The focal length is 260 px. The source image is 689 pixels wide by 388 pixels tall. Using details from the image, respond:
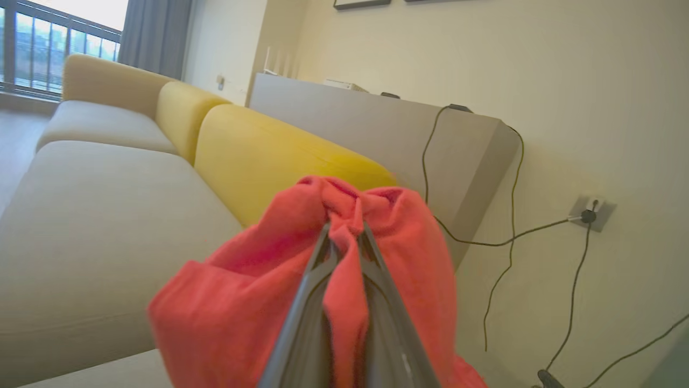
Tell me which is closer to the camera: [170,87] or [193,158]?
[193,158]

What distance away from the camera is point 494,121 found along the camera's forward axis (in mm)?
689

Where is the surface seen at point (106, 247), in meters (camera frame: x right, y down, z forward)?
(-0.507, 0.089, 0.539)

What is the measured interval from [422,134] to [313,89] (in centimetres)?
66.1

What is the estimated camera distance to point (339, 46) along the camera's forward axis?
58.92 inches

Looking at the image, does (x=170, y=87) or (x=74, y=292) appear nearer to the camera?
(x=74, y=292)

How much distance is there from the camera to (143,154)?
45.69 inches

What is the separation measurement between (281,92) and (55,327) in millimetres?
1335

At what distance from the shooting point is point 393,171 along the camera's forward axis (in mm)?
895

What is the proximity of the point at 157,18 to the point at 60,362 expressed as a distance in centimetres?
350.4

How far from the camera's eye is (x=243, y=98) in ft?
5.716

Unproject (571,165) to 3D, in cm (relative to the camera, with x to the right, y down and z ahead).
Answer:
(67.3, -12.0, 76.2)

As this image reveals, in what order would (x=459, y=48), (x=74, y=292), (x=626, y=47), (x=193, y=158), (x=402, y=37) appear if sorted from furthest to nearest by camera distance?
(x=193, y=158) → (x=402, y=37) → (x=459, y=48) → (x=626, y=47) → (x=74, y=292)

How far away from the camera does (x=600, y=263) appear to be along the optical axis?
704mm

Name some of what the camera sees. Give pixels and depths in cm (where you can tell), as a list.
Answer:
- dark cable (426,173)
- socket (589,213): 71.0 cm

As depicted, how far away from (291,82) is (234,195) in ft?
2.385

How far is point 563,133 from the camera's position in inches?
30.57

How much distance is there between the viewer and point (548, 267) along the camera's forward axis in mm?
794
